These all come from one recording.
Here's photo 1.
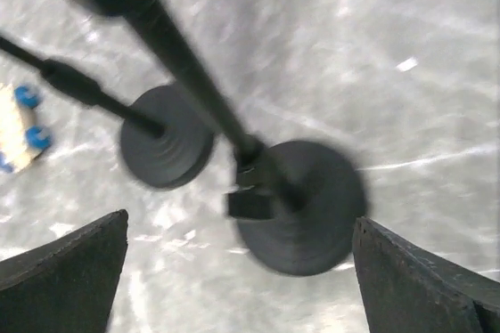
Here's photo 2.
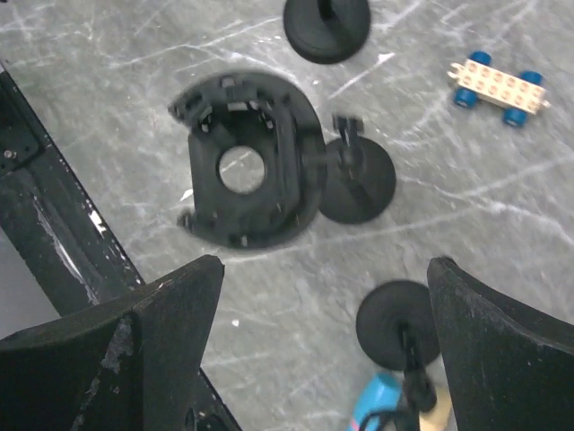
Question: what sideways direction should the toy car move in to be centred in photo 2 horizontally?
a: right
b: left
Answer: b

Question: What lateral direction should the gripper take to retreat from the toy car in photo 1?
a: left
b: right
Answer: b

